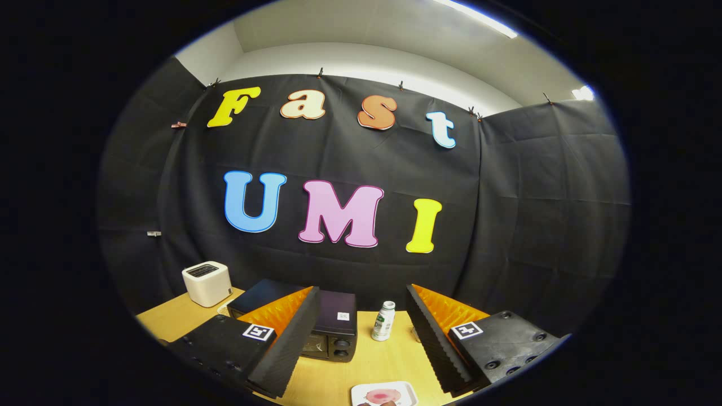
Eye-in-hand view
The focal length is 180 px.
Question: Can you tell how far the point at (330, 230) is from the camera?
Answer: 806 millimetres.

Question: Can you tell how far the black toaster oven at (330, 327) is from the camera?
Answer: 347 millimetres.

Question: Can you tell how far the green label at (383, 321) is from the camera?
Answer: 477 millimetres.

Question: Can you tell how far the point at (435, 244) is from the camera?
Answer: 895 millimetres.

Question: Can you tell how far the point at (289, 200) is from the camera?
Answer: 775 millimetres.

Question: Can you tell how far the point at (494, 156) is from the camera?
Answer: 873 millimetres.

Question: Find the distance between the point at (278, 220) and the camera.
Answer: 768 millimetres.

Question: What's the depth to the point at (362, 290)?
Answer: 831 millimetres.

